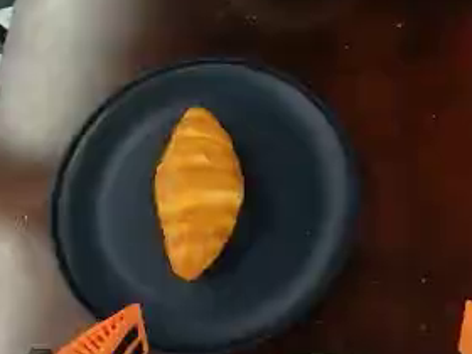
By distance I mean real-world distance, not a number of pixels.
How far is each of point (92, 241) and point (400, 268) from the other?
0.258 meters

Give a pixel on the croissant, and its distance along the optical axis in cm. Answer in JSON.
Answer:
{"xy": [199, 192], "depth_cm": 31.1}

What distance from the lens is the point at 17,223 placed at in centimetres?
38.9

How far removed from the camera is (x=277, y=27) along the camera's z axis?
40.5cm

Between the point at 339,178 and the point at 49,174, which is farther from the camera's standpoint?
the point at 49,174

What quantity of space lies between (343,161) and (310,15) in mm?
157

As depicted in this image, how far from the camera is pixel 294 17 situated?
40.5 cm

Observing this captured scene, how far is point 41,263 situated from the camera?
0.370 m

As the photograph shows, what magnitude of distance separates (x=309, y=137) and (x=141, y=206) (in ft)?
0.518

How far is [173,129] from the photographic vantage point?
387 millimetres

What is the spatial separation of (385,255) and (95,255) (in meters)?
0.241

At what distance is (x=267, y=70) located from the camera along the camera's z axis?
1.227 ft

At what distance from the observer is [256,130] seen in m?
0.367

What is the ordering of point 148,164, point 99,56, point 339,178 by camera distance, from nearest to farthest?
point 339,178
point 148,164
point 99,56

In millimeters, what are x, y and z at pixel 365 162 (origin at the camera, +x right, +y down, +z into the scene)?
(111, -13, 339)

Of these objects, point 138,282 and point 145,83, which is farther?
point 145,83

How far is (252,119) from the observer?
371 mm

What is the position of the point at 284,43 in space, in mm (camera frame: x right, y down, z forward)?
(47, -125, 398)

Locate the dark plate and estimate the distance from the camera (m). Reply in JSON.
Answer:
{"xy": [302, 257], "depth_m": 0.316}
